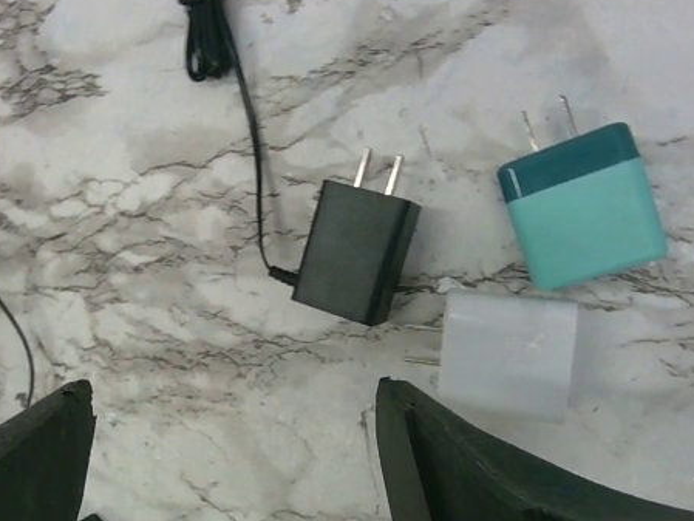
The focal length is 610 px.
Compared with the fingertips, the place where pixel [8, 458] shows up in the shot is lower.
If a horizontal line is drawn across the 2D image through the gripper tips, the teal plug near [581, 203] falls above it.
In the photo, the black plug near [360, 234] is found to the right of the gripper.
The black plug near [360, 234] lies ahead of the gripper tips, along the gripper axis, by 9 cm.
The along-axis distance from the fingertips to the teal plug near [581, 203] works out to 7 cm.
